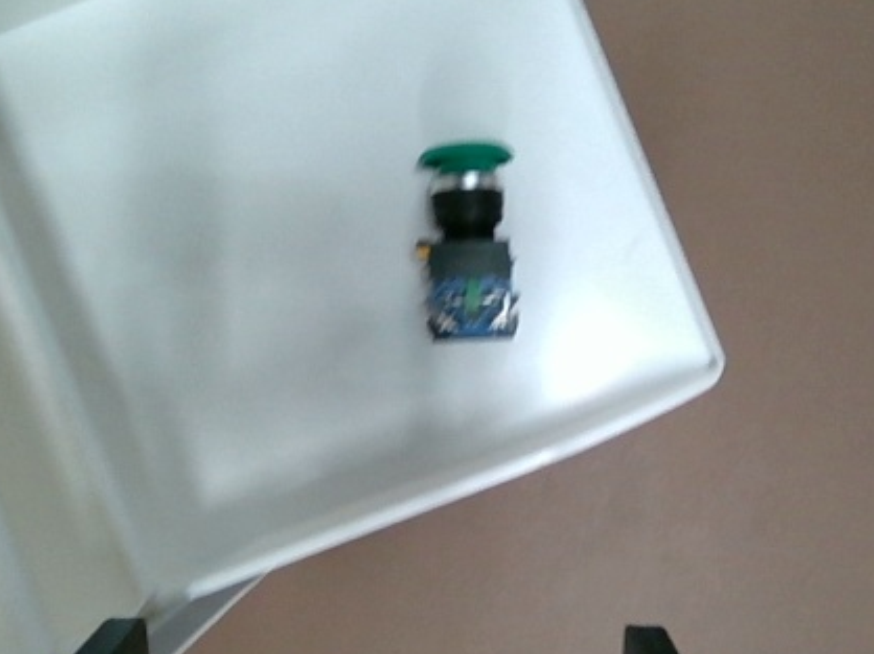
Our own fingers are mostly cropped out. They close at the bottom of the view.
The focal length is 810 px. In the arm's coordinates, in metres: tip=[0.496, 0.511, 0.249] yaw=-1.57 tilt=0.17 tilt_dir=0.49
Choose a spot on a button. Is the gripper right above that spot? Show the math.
Button: at (465, 253)
Where the gripper would land: (461, 483)
Gap right in the image ≈ 0.008 m
Gap up in the image ≈ 0.103 m
Image right, in the arm's axes = (cos(yaw), sin(yaw)) = (cos(-1.57), sin(-1.57)) = (0.001, -1.000)
Image up, in the arm's axes = (-sin(yaw), cos(yaw)) = (1.000, 0.001)
Move = gap right * image right + gap up * image up = 0.008 * (0.001, -1.000) + 0.103 * (1.000, 0.001) = (0.103, -0.008) m
Goal = tip + move = (0.496, 0.511) + (0.103, -0.008) = (0.599, 0.503) m
Length of the move = sqrt(0.103^2 + (-0.008)^2) = 0.103 m
Lined up (within 0.02 m)? 0.103 >= 0.02, so no
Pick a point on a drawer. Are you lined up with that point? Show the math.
Drawer: at (189, 222)
Where the gripper would land: (461, 483)
Gap right in the image ≈ -0.111 m
Gap up in the image ≈ 0.123 m
Image right, in the arm's axes = (cos(yaw), sin(yaw)) = (cos(-1.57), sin(-1.57)) = (0.001, -1.000)
Image up, in the arm's axes = (-sin(yaw), cos(yaw)) = (1.000, 0.001)
Move = gap right * image right + gap up * image up = -0.111 * (0.001, -1.000) + 0.123 * (1.000, 0.001) = (0.123, 0.111) m
Goal = tip + move = (0.496, 0.511) + (0.123, 0.111) = (0.619, 0.622) m
Length of the move = sqrt(0.123^2 + 0.111^2) = 0.166 m
Lined up (within 0.02 m)? 0.166 >= 0.02, so no
